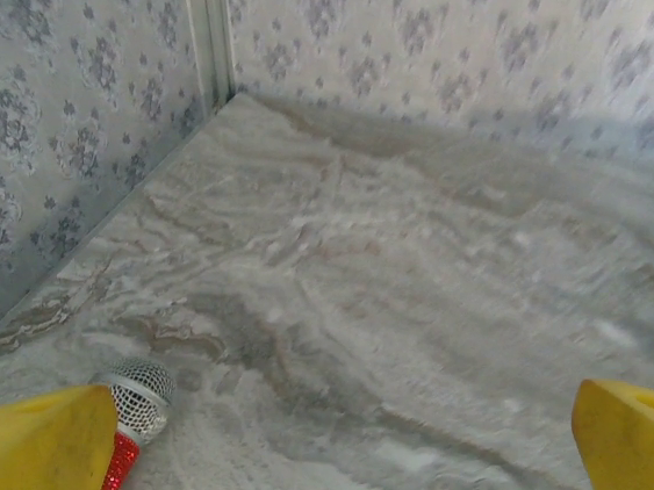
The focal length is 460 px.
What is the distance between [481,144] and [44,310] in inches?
18.22

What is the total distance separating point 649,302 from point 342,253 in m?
0.26

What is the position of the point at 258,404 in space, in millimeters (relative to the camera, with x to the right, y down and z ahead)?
(-44, 101, 290)

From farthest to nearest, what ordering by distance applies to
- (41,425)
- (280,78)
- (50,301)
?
(280,78) → (50,301) → (41,425)

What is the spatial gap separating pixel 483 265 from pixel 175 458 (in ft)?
0.91

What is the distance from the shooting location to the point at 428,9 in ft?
1.64

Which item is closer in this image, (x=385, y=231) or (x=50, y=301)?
(x=50, y=301)

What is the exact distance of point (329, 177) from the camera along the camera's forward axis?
18.28 inches

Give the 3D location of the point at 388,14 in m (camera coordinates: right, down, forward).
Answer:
(0.071, -0.264, 0.515)

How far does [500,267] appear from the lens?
15.35 inches

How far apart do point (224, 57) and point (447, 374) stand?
1.641 ft

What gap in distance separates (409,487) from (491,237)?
0.773 ft

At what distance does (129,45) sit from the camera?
47.3 cm

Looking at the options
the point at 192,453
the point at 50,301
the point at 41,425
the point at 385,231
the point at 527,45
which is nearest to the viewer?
the point at 41,425

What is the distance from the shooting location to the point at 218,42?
592 mm

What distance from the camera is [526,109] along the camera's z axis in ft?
1.75

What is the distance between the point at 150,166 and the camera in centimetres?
51.3

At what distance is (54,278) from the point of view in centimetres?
35.0

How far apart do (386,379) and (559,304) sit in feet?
0.53

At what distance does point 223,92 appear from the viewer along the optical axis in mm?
611

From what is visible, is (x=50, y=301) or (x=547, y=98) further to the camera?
(x=547, y=98)

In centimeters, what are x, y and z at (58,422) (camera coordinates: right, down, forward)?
(-4.6, 3.0, 7.8)

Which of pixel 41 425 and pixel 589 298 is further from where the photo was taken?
pixel 589 298
